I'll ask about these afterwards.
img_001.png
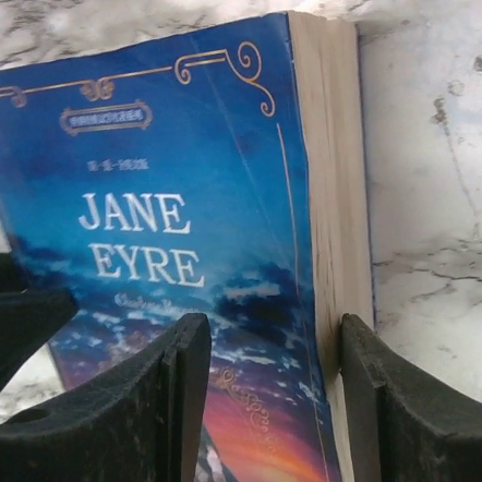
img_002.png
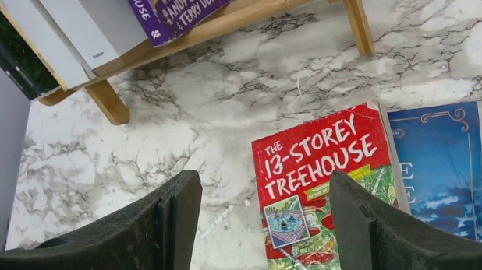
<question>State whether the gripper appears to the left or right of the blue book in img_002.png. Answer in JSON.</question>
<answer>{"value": "left"}</answer>
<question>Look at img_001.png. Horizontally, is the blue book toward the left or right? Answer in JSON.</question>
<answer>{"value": "left"}</answer>
